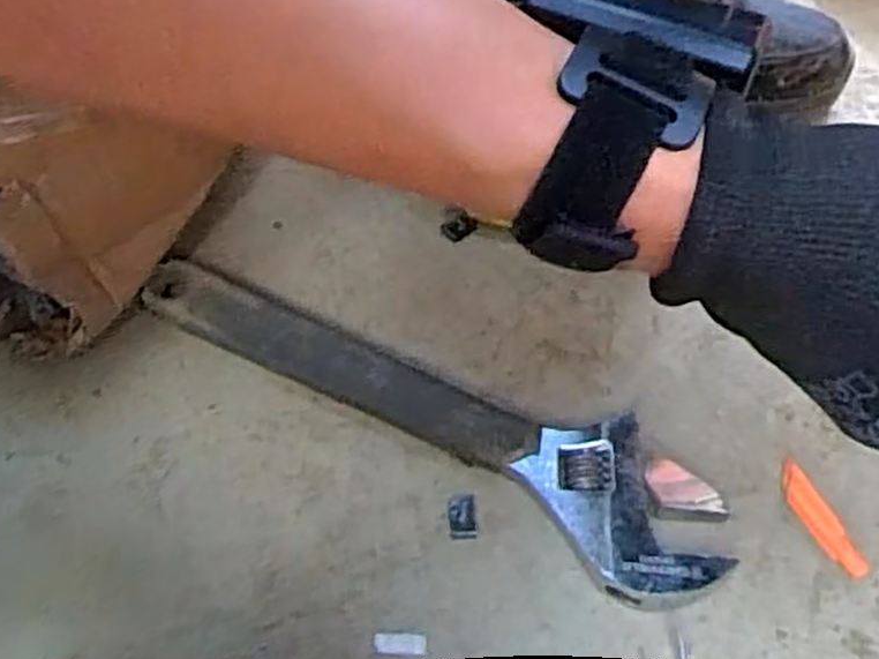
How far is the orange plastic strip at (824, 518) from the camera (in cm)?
34.8
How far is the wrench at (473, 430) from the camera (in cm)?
38.7
